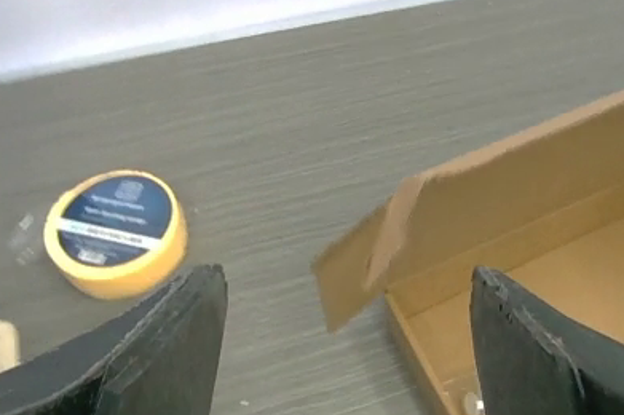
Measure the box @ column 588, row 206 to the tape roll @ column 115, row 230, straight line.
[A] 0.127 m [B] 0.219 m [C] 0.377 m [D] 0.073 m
[C] 0.377 m
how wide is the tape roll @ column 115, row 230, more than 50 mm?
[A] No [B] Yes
[B] Yes
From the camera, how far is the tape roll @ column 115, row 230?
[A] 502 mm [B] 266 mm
[A] 502 mm
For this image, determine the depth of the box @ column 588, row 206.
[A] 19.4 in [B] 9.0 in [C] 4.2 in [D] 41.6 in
[A] 19.4 in
